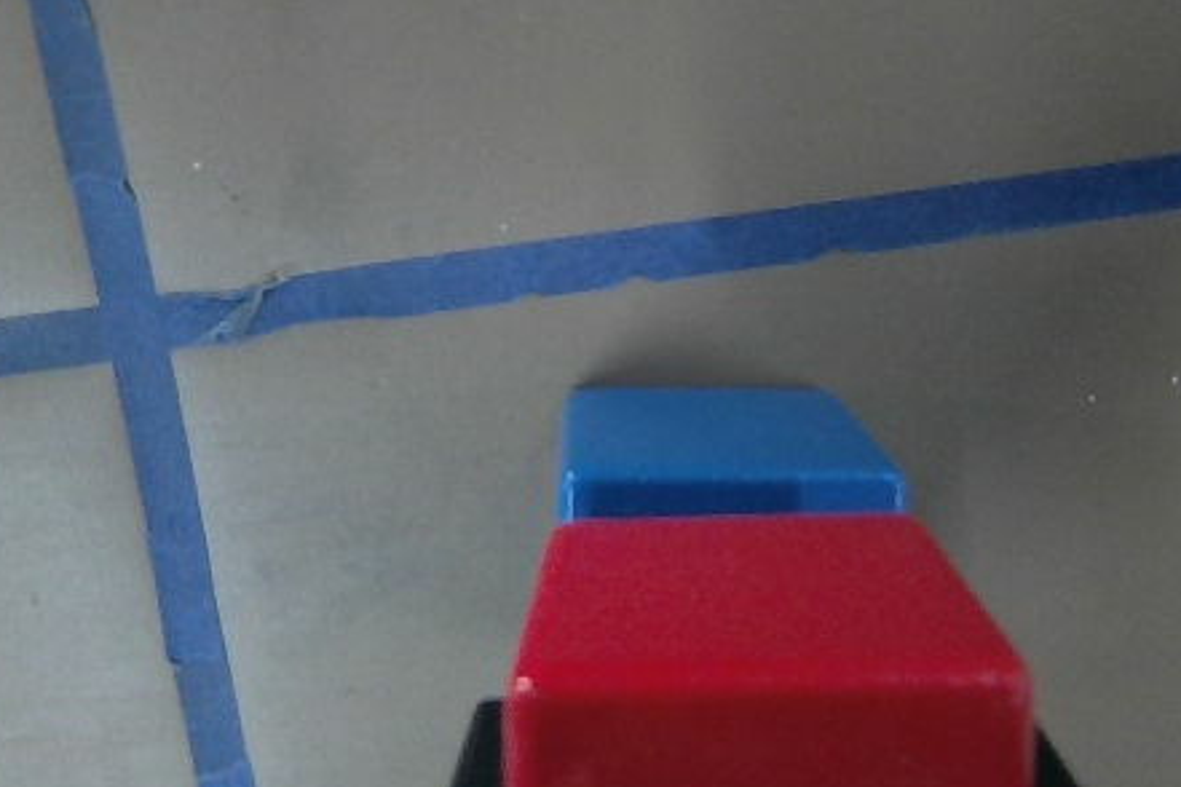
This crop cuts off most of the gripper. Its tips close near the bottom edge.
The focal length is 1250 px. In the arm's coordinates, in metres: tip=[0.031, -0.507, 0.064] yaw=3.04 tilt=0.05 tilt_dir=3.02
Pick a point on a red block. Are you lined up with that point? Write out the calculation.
Red block: pixel (769, 734)
Where the gripper would land: (745, 761)
Error right in the picture: about -0.002 m
Error up in the picture: about 0.021 m
Picture right, in the arm's axes = (cos(yaw), sin(yaw)) = (cos(3.04), sin(3.04)) = (-0.995, 0.101)
Picture up, in the arm's axes = (-sin(yaw), cos(yaw)) = (-0.101, -0.995)
Move = error right * picture right + error up * picture up = -0.002 * (-0.995, 0.101) + 0.021 * (-0.101, -0.995) = (0.000, -0.021) m
Goal = tip + move = (0.031, -0.507) + (0.000, -0.021) = (0.031, -0.528) m
Distance to move = sqrt(0.000^2 + (-0.021)^2) = 0.021 m
Lined up (within 0.02 m)? 0.021 >= 0.02, so no
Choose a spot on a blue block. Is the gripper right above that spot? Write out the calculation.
Blue block: pixel (652, 453)
Where the gripper would land: (745, 761)
Error right in the picture: about -0.010 m
Error up in the picture: about 0.034 m
Picture right, in the arm's axes = (cos(yaw), sin(yaw)) = (cos(3.04), sin(3.04)) = (-0.995, 0.101)
Picture up, in the arm's axes = (-sin(yaw), cos(yaw)) = (-0.101, -0.995)
Move = error right * picture right + error up * picture up = -0.010 * (-0.995, 0.101) + 0.034 * (-0.101, -0.995) = (0.007, -0.035) m
Goal = tip + move = (0.031, -0.507) + (0.007, -0.035) = (0.038, -0.542) m
Distance to move = sqrt(0.007^2 + (-0.035)^2) = 0.036 m
Lined up (within 0.02 m)? 0.036 >= 0.02, so no
